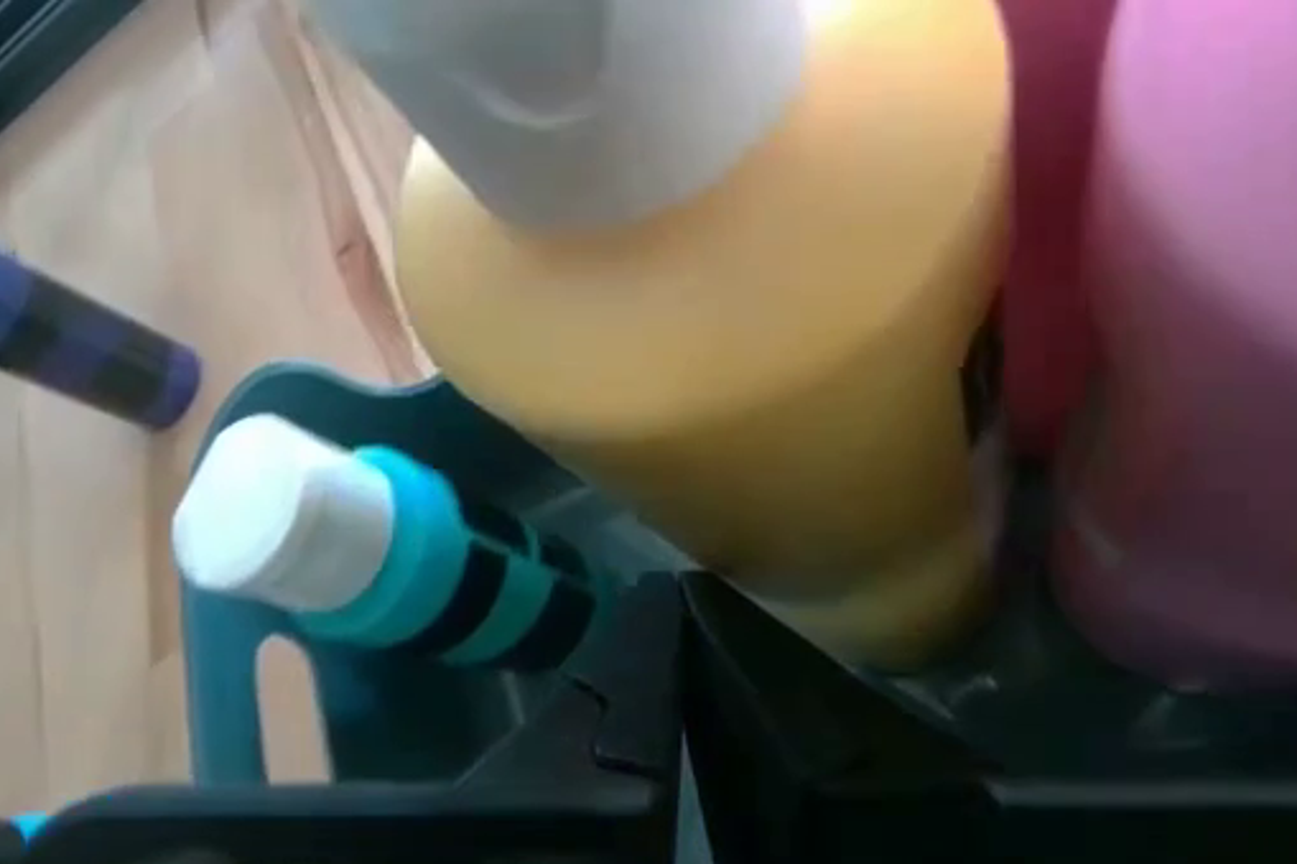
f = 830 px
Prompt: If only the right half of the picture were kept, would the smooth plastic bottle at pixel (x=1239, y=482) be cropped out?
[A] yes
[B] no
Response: B

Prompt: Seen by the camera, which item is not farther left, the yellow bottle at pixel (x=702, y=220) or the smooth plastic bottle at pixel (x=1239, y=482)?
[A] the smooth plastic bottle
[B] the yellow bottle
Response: A

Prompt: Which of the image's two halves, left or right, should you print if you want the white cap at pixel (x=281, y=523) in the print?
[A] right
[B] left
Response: B

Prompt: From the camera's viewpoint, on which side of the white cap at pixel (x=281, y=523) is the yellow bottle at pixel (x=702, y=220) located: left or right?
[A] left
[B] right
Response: B

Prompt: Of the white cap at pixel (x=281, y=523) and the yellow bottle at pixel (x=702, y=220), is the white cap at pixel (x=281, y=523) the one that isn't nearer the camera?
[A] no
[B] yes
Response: B

